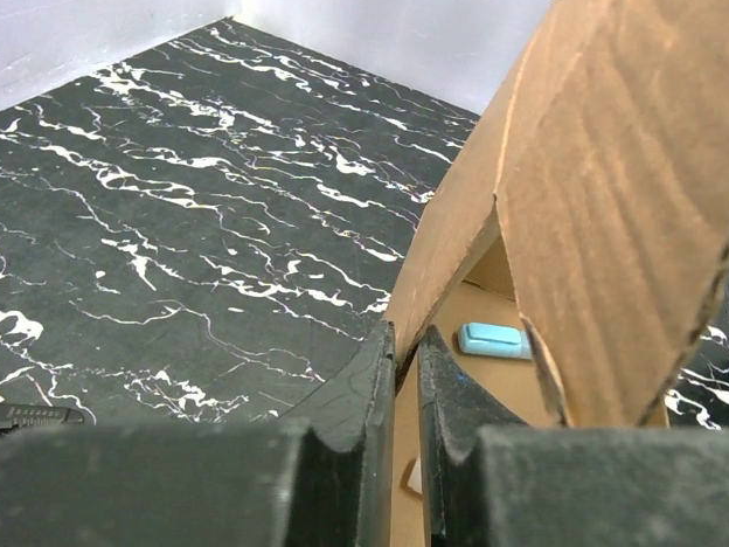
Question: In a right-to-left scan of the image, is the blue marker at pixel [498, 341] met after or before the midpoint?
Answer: before

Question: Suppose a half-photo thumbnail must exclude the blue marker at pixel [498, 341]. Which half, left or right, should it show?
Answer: left

